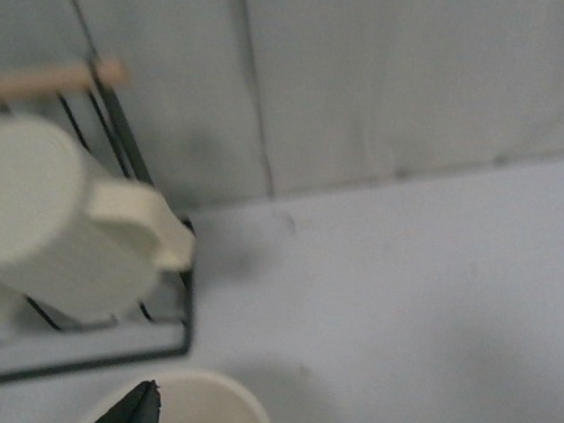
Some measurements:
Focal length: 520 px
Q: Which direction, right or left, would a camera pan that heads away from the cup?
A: right
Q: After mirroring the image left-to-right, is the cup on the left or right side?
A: right
